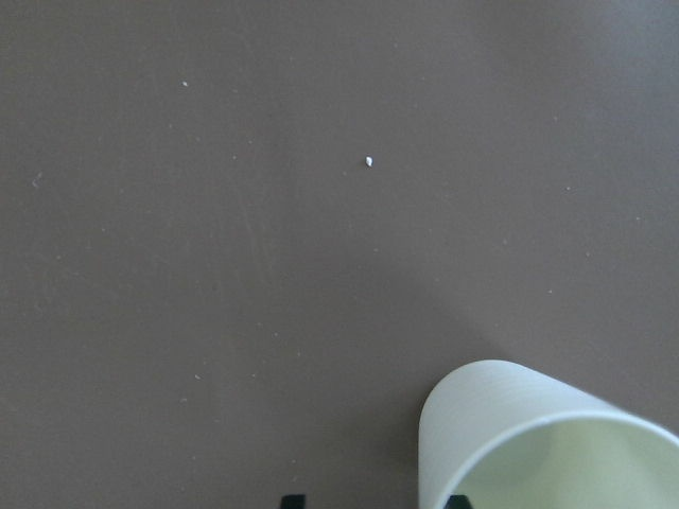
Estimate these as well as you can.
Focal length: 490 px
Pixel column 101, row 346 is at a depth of 19.0 centimetres.
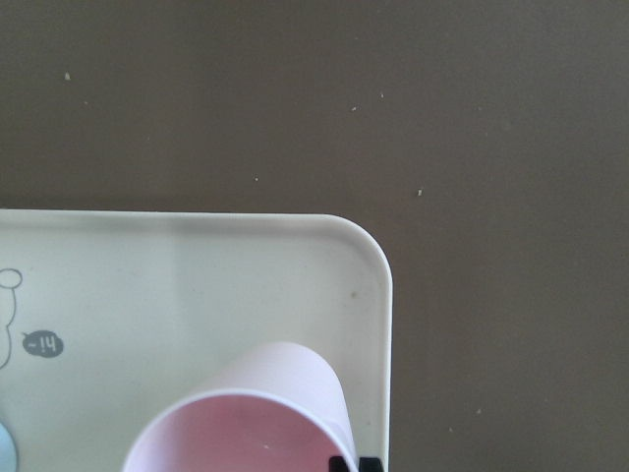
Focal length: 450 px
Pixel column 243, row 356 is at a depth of 23.5 centimetres.
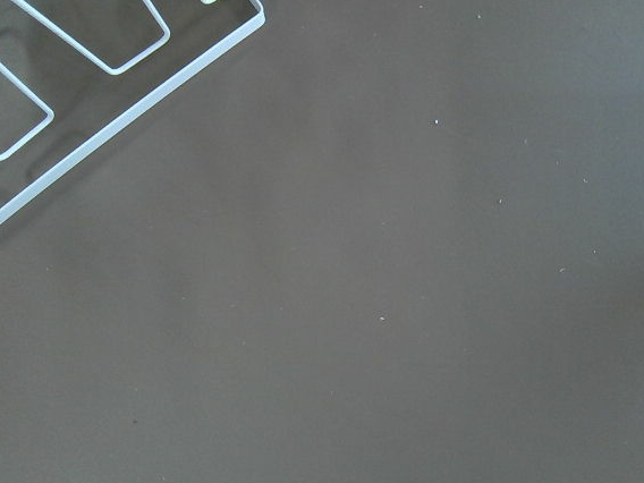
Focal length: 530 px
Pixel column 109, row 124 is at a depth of 33.7 centimetres.
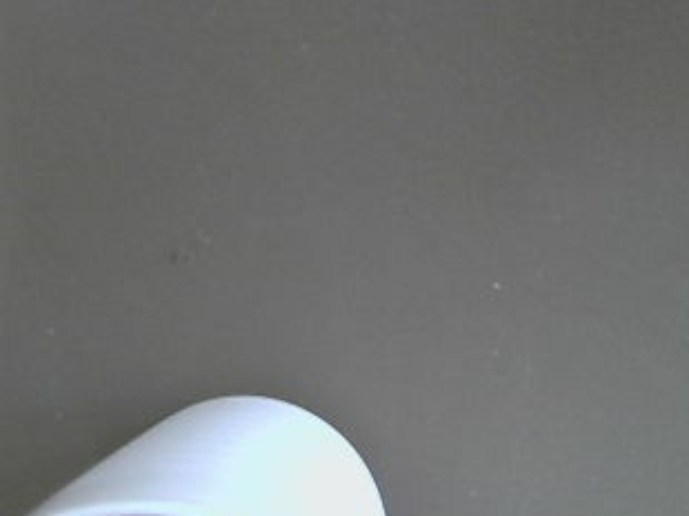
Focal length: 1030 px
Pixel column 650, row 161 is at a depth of 21.2 centimetres.
